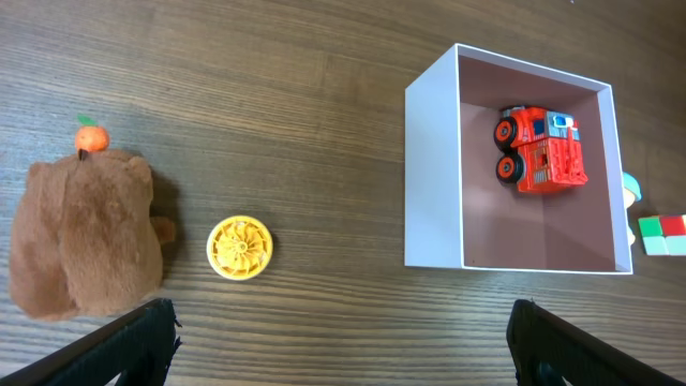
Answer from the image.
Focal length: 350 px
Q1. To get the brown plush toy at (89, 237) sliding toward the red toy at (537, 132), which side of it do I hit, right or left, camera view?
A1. left

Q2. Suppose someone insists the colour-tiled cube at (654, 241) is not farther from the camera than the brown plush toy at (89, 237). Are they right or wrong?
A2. wrong

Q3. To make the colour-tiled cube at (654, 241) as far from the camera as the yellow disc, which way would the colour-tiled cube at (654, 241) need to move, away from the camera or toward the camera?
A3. toward the camera

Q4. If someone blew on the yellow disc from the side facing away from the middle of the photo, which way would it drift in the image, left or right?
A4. right

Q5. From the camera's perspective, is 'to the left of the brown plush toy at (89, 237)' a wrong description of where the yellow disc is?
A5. yes

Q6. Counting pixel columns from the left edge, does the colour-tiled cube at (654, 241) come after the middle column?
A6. yes

